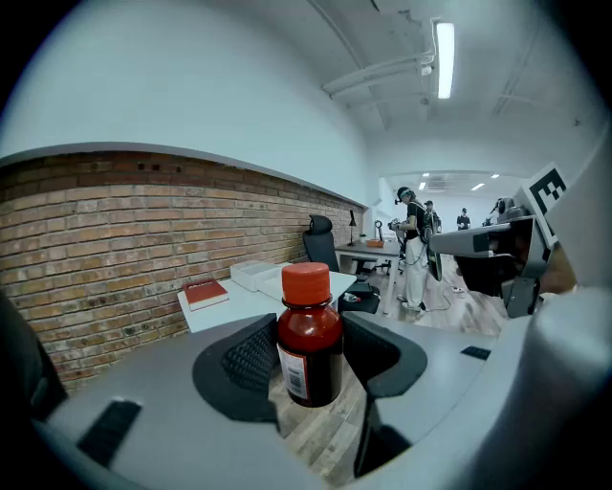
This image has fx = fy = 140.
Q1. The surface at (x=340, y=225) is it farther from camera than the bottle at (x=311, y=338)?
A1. Yes.

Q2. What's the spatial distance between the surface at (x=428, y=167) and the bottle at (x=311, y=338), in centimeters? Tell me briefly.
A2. Straight line: 323.0 cm.

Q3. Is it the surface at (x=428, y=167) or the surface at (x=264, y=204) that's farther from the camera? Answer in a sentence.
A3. The surface at (x=428, y=167), it's more distant.

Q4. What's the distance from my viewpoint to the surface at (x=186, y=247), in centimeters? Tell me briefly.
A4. Roughly 59.7 cm.

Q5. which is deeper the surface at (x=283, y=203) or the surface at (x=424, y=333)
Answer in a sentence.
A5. The surface at (x=283, y=203) is the more distant one.

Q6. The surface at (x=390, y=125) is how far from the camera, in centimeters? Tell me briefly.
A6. Depth: 217.6 cm.

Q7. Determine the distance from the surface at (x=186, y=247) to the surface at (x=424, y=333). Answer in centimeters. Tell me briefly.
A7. About 85.2 cm apart.

